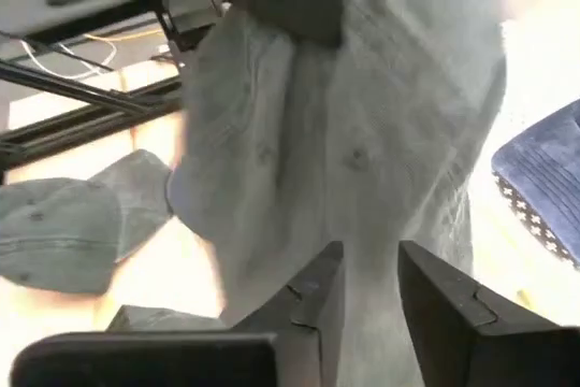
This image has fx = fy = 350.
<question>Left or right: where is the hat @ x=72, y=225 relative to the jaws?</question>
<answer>left</answer>
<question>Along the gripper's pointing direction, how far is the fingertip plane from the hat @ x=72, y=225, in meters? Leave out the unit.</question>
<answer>0.254</answer>
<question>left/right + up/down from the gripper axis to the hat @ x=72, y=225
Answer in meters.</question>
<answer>0.316 to the left, 0.114 down</answer>
